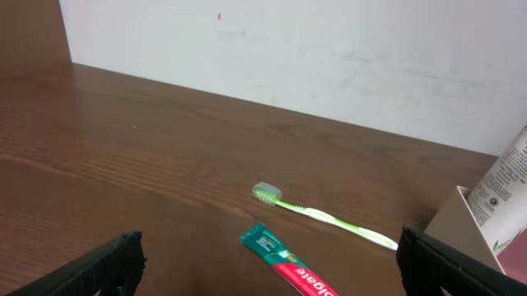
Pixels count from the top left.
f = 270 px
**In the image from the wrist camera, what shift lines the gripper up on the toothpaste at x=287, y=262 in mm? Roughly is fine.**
Correction is 23 mm to the right and 146 mm down.

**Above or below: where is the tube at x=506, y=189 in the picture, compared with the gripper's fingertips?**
In the picture, the tube at x=506, y=189 is above the gripper's fingertips.

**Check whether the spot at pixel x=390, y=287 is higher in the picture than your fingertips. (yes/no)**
No.

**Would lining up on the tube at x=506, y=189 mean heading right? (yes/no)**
Yes.

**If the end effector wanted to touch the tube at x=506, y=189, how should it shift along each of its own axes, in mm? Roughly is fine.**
In the end effector's own frame, reaching the tube at x=506, y=189 takes a move of 216 mm to the right, 65 mm down and 126 mm forward.

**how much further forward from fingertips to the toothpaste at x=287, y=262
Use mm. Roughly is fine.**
Close to 117 mm.

